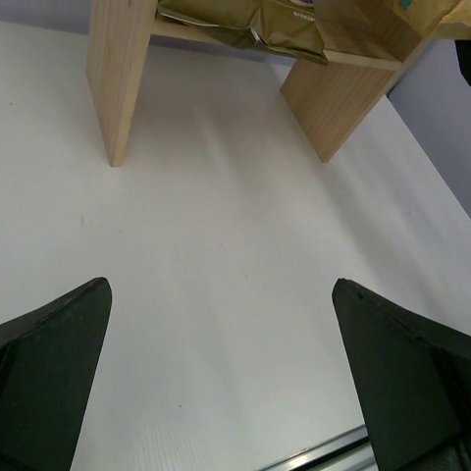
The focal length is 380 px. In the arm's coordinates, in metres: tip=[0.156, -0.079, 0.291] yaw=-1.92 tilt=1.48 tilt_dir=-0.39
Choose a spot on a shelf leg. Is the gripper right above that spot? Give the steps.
Shelf leg: pixel (121, 28)
Spot straight below the gripper: (122, 414)
Offset right in the picture ≈ -0.083 m
Offset up in the picture ≈ 0.354 m
Picture right, in the arm's axes = (cos(yaw), sin(yaw)) = (cos(-1.92), sin(-1.92)) = (-0.342, -0.940)
Picture up, in the arm's axes = (-sin(yaw), cos(yaw)) = (0.940, -0.342)
Move = offset right × picture right + offset up × picture up = -0.083 × (-0.342, -0.940) + 0.354 × (0.940, -0.342) = (0.361, -0.043) m
Goal = tip + move = (0.156, -0.079) + (0.361, -0.043) = (0.517, -0.122) m
Length of the move = √(0.361² + (-0.043)²) = 0.364 m
Lined up (within 0.02 m)? 0.364 ≥ 0.02, so no
